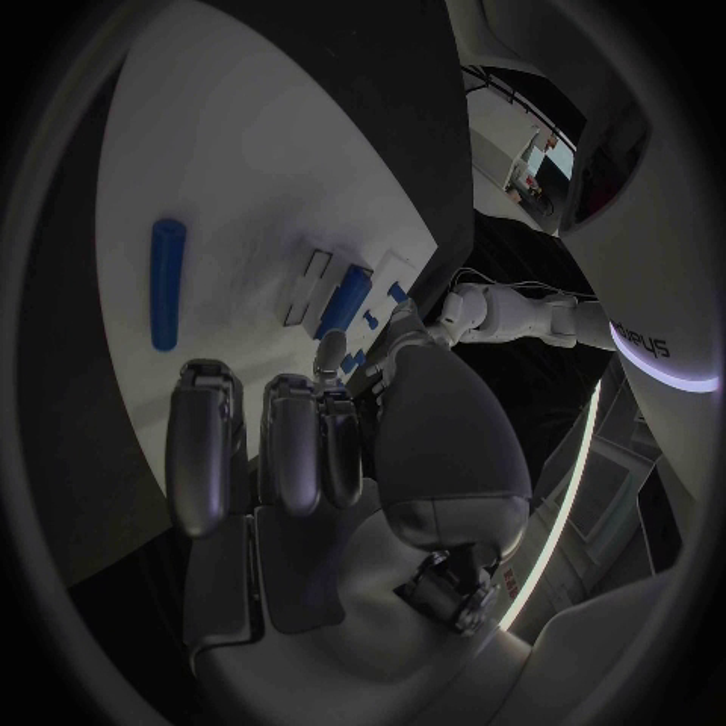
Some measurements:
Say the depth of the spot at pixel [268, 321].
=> 14.8 cm from the camera.
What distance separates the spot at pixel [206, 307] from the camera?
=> Estimated at 9.8 cm.
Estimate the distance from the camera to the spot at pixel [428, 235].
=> It's about 26.4 cm away.
